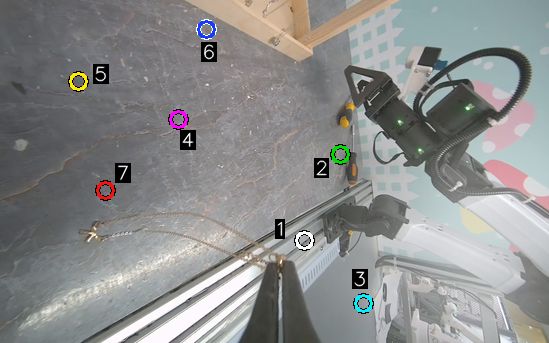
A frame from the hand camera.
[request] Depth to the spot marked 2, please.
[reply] 56.6cm
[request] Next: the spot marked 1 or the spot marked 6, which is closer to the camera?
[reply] the spot marked 6
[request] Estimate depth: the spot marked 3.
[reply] 61.3cm
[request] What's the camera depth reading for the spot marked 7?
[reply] 17.4cm
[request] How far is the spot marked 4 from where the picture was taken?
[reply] 22.5cm
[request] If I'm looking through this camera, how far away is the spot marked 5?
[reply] 16.5cm
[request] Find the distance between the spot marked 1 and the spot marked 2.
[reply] 27.5cm
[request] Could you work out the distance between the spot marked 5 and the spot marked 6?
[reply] 16.2cm
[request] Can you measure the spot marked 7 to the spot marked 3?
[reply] 72.8cm
